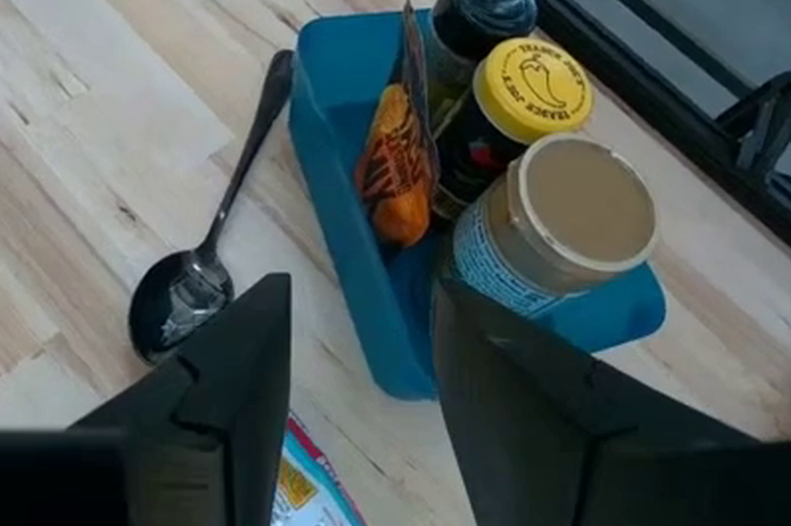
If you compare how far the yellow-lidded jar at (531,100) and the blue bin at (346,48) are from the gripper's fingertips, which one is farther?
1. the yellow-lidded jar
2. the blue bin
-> 2.
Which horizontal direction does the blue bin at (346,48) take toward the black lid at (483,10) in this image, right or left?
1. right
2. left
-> 1.
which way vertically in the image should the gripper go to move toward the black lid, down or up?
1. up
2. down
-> 1.
